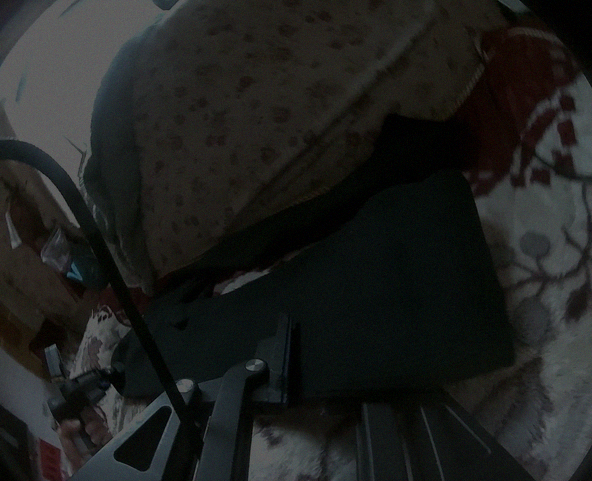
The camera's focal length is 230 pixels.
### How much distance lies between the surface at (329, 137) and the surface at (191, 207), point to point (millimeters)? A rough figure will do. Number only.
280

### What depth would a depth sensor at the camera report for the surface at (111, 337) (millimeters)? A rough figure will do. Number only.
498

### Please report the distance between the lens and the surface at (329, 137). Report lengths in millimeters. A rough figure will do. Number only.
255

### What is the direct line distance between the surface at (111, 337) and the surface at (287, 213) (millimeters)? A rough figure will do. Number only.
682

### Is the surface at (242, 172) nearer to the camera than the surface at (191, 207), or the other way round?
surface at (242, 172)

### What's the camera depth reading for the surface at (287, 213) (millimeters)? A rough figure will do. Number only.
255

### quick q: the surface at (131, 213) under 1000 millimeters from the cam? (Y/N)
Y.

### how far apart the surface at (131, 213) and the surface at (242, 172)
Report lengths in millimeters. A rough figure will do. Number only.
361

